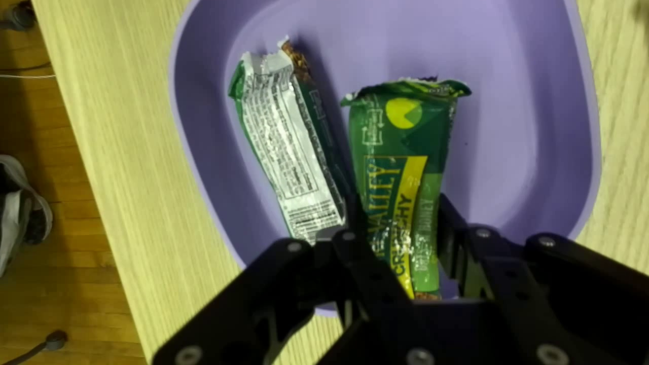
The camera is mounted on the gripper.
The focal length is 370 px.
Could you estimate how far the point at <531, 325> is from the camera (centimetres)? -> 8
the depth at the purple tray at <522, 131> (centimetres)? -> 18
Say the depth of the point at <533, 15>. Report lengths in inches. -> 6
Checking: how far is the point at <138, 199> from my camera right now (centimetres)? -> 24
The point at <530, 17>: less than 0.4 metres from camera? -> yes
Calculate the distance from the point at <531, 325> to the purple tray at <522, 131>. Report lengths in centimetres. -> 13
